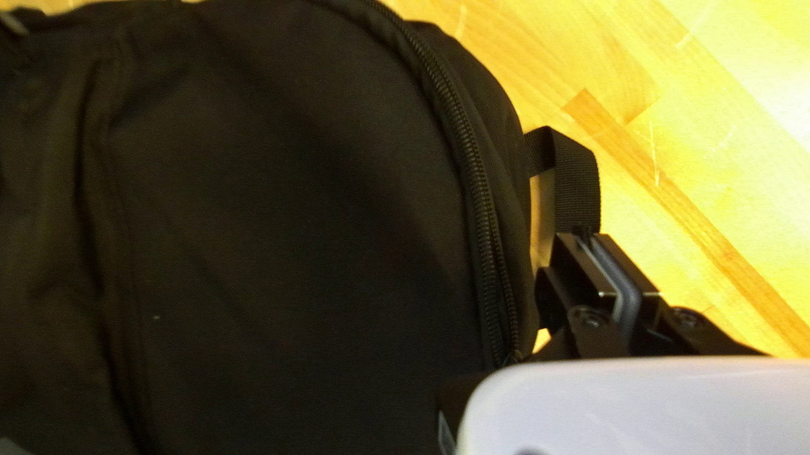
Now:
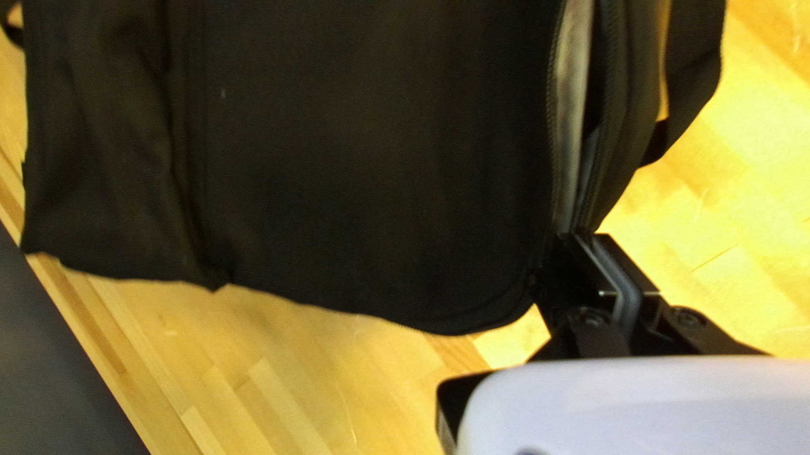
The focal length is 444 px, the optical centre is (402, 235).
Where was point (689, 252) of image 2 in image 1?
hidden
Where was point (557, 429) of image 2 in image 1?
on the gripper
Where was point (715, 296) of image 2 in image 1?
hidden
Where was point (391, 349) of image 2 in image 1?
hidden
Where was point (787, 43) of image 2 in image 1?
[648, 179]
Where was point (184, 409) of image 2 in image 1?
out of view
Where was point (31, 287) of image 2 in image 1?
out of view
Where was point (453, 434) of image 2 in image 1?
on the gripper
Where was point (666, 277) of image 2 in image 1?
hidden
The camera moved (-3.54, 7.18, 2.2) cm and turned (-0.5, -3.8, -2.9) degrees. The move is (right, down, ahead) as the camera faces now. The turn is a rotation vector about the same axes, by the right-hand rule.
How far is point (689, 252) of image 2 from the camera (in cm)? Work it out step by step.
Same point in image 1: hidden, so can't triangulate
Depth ≈ 25.9 cm
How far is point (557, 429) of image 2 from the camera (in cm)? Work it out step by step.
Same point in image 1: it moves with the camera, so can't triangulate
Depth ≈ 7.0 cm
